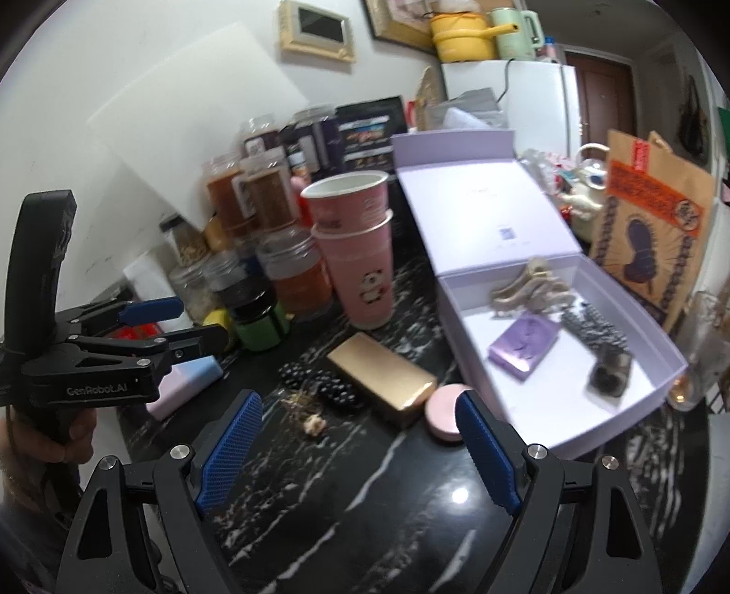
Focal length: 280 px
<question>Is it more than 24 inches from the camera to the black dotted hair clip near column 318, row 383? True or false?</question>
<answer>False</answer>
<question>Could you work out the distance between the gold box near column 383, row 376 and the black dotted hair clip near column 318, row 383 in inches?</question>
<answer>3 inches</answer>
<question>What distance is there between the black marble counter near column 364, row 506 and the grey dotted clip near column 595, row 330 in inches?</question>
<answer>12 inches</answer>
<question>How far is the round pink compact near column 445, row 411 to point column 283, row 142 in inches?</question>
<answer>19 inches</answer>
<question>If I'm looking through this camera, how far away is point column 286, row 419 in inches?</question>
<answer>10 inches</answer>
